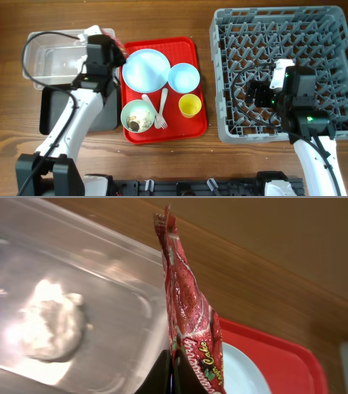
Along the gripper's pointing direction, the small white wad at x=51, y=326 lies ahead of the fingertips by 122 millimeters.
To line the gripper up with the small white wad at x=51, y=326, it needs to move 164 millimeters left.
